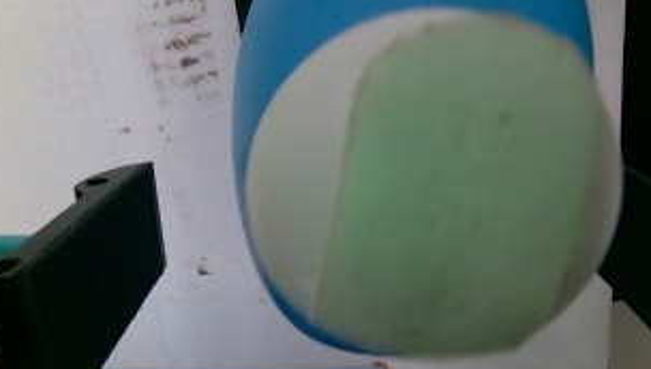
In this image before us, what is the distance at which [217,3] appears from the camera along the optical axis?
256 millimetres

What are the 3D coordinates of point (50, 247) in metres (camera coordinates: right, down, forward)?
(-0.039, 0.009, 0.066)

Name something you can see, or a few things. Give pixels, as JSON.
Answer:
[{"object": "white cap", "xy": [440, 179]}]

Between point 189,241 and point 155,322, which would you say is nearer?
point 189,241

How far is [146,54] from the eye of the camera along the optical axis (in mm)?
269

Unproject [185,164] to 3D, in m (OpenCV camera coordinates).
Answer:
(-0.086, -0.013, 0.287)

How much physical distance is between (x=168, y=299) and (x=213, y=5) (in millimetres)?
192

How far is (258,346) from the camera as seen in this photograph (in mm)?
319

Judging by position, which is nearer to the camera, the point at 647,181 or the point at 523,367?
the point at 647,181

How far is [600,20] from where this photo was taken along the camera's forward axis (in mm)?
235

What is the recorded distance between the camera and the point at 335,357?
0.313 m

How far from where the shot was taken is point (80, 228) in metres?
0.073

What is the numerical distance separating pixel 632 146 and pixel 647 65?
0.060 meters

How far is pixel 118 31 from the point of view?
267 millimetres

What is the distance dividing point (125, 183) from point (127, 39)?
0.215m

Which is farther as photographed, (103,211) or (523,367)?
(523,367)

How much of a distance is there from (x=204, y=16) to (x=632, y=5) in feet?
0.955

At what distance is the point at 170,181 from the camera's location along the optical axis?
0.957 ft
